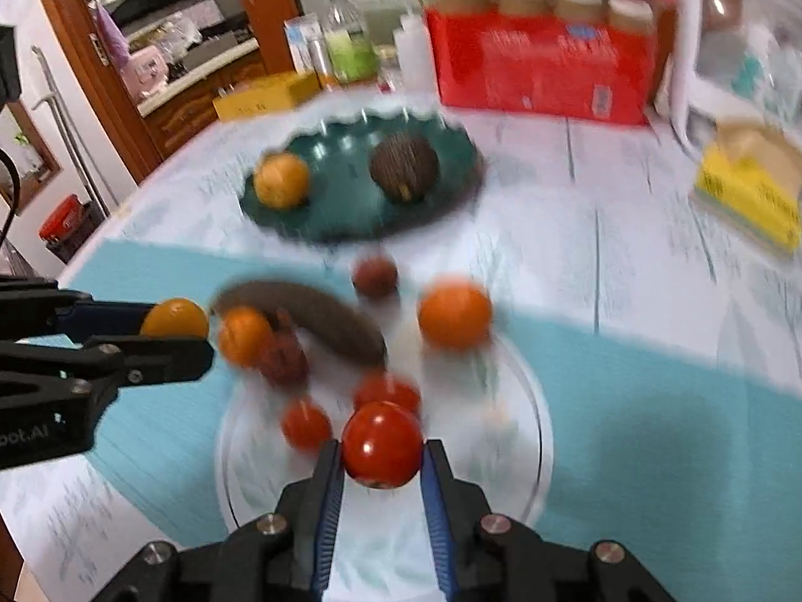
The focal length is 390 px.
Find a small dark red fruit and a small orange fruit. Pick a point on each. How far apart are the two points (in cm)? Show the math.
Small dark red fruit: pixel (374, 276), depth ≈ 24.9 cm
Small orange fruit: pixel (243, 335), depth ≈ 23.3 cm
Difference in the image plane ≈ 9.2 cm
Depth difference = 24.9 - 23.3 = 1.6 cm
Total distance = sqrt(difference in the image plane^2 + depth difference^2) = sqrt(9.2^2 + 1.6^2) = 9.3 cm
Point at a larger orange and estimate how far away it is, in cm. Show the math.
Pixel: (454, 311)
Edges: (417, 315), (493, 315)
Size in the image = 493 - 417 = 76 px
Real size ≈ 4.4 cm
Depth = focal length * real size / size in the image = 390 * 4.4 / 76 = 22.6 cm
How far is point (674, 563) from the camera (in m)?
0.137
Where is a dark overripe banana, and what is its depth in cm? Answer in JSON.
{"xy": [311, 320], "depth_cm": 23.5}
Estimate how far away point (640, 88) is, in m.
0.306
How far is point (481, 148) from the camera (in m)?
0.364
